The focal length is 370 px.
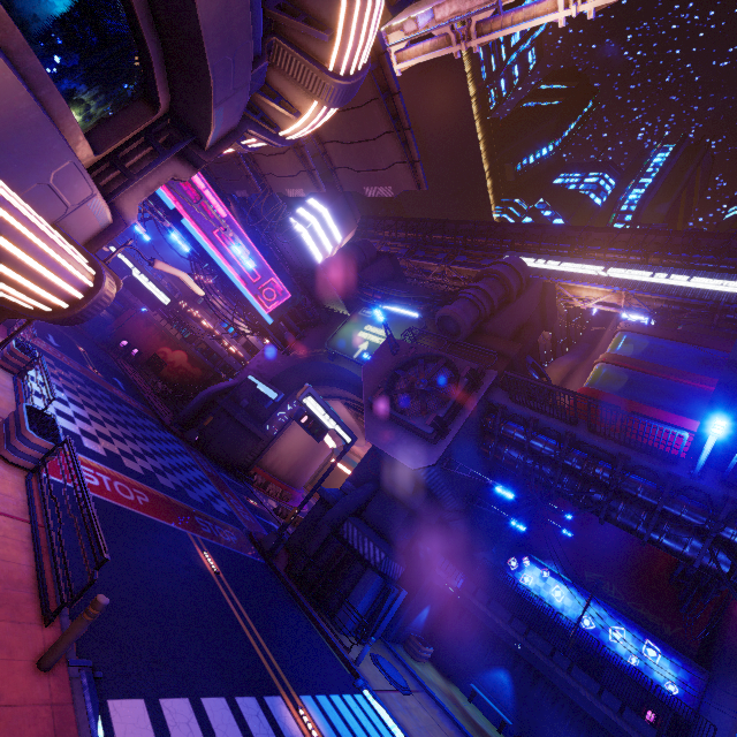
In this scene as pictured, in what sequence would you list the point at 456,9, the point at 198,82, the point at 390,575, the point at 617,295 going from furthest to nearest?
the point at 617,295 > the point at 390,575 > the point at 456,9 > the point at 198,82

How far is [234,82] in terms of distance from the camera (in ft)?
14.6

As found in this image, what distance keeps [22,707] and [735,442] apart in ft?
82.8

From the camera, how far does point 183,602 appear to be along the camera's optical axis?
9742 mm

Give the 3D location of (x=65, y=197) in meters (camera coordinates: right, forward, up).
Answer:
(-3.03, 3.68, 1.71)

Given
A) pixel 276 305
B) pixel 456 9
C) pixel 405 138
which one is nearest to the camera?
pixel 405 138

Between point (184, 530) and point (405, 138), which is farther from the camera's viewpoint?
point (184, 530)

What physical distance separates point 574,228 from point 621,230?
539 cm

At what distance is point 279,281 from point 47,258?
2805 cm

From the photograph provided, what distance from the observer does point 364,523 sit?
1900 cm

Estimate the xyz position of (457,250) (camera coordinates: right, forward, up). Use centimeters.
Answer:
(1384, 5716, 1831)

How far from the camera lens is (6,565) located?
6449 mm

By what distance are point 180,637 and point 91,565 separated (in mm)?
2597

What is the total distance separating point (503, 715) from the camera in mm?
20250

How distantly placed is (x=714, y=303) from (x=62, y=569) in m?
49.3

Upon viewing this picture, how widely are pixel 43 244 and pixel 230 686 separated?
381 inches

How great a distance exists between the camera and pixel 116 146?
4.67 meters

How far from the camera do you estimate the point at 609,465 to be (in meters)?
14.8

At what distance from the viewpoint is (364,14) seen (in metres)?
4.38

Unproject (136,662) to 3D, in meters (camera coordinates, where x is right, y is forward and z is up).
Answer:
(-4.37, 6.94, -5.54)

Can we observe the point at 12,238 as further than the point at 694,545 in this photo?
No

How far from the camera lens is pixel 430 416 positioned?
54.5 feet

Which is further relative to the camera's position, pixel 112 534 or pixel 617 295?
pixel 617 295
